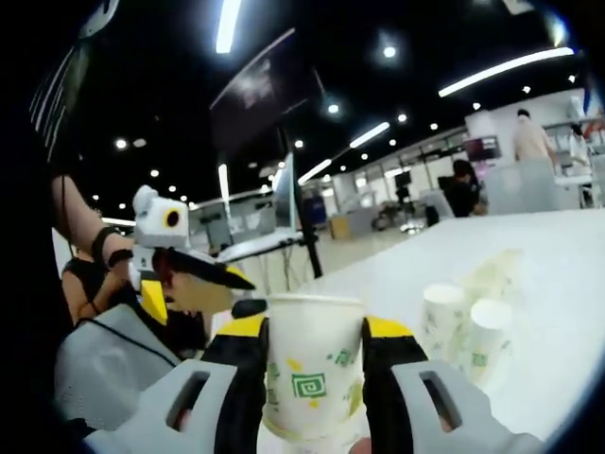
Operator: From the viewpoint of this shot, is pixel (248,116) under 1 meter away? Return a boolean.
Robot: true
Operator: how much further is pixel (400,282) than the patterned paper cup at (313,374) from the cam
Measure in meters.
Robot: 0.35 meters
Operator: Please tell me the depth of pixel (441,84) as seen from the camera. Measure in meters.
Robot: 2.48 meters
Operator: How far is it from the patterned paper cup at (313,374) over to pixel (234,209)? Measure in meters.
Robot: 6.01 meters
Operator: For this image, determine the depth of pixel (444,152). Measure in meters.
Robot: 4.30 meters
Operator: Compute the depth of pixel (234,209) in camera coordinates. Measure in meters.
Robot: 5.60 meters
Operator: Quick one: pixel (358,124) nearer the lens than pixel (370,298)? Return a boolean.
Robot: false
